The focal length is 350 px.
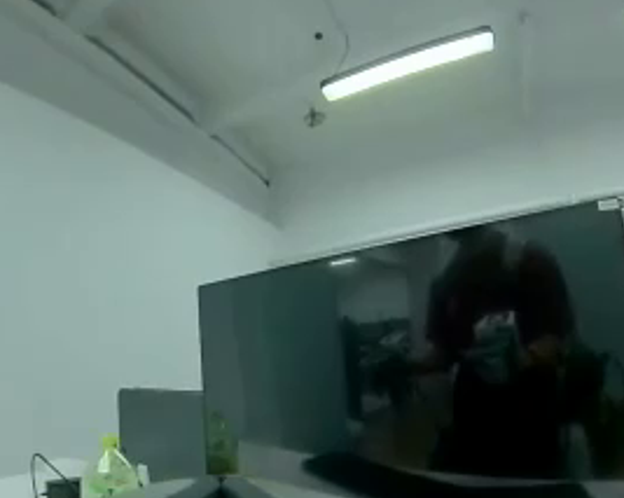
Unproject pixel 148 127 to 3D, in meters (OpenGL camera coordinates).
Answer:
(-1.254, 1.011, -2.580)

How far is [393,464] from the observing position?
390 millimetres

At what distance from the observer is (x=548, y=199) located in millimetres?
2987

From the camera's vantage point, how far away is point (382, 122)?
3.66 meters

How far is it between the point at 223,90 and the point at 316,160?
53.38 inches

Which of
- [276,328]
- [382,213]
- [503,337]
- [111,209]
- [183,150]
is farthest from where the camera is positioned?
[382,213]

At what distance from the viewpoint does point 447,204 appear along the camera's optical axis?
334.1 cm

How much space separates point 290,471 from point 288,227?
11.819 ft

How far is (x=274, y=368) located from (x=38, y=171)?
5.716 ft

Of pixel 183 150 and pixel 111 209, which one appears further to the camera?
pixel 183 150

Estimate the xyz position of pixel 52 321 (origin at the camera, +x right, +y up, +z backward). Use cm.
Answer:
(-121.2, -31.8, -134.4)

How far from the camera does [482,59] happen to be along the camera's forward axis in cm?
292.8

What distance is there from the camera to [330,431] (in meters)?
0.44

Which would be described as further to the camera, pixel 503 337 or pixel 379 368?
pixel 379 368

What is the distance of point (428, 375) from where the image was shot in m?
0.40

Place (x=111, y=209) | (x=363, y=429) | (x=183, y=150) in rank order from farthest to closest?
(x=183, y=150) > (x=111, y=209) > (x=363, y=429)

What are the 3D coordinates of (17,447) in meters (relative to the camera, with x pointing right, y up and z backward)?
(-1.214, -0.826, -0.998)

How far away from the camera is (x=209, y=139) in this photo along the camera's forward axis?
3.33 meters

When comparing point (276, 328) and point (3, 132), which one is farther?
point (3, 132)

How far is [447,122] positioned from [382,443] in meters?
3.68

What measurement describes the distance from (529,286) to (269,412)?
0.38m

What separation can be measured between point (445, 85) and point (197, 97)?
2266mm

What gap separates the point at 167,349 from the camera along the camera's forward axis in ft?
6.59
